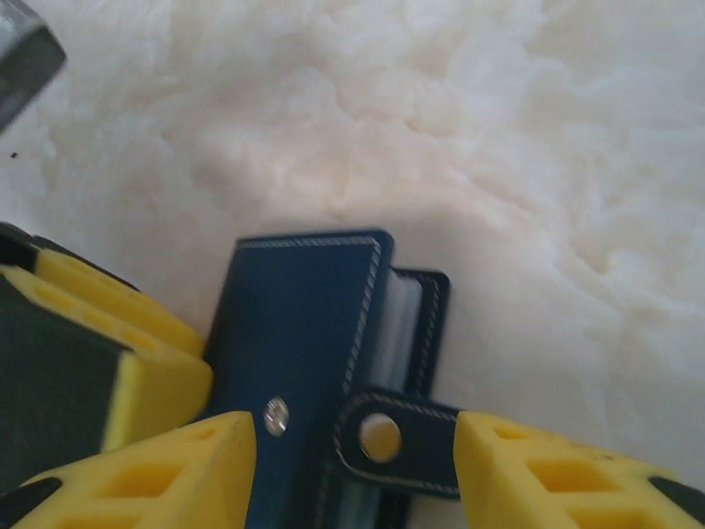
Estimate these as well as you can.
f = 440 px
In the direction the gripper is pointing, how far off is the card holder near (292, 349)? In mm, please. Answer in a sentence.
In the pointing direction, the distance still to close between the jaws and the card holder near (292, 349) is 30 mm.
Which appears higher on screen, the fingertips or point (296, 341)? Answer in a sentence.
Point (296, 341) is higher in the frame.
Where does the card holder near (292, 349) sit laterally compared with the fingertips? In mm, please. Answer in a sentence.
The lateral move that lines the hand up with the card holder near (292, 349) is 17 mm left.
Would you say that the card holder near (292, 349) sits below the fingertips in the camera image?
No.
